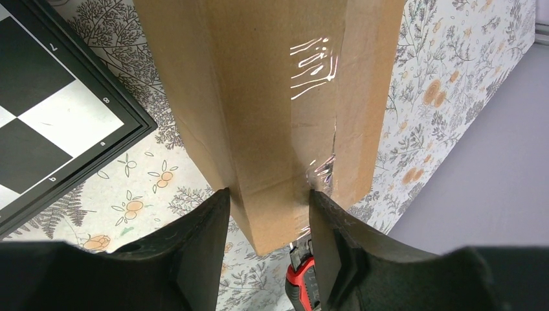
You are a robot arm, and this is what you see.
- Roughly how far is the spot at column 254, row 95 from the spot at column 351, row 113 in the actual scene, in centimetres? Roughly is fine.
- ~6 centimetres
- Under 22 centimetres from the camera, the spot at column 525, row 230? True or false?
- false
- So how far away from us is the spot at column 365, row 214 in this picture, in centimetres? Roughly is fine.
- ~52 centimetres
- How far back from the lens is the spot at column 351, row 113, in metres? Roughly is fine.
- ~0.13 metres
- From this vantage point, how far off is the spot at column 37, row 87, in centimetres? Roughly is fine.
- ~14 centimetres
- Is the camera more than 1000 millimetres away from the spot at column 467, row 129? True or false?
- false
